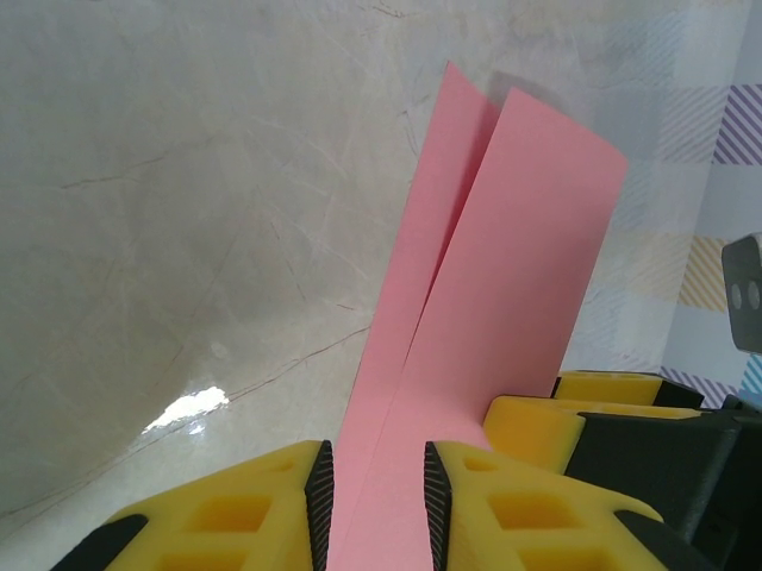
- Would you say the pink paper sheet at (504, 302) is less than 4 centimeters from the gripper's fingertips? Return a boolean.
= false
